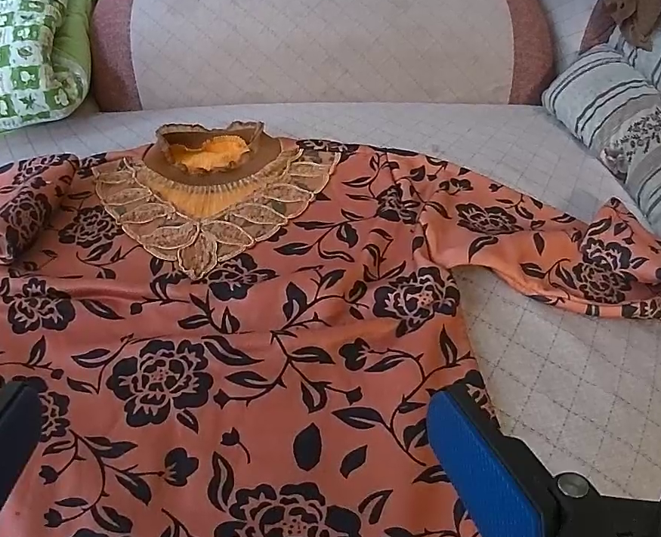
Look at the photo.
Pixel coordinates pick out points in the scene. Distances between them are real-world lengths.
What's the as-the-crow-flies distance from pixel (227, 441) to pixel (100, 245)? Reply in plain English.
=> roughly 0.238 m
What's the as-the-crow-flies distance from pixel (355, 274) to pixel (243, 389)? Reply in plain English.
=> roughly 0.136 m
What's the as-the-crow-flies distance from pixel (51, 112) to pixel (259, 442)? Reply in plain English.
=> roughly 0.562 m
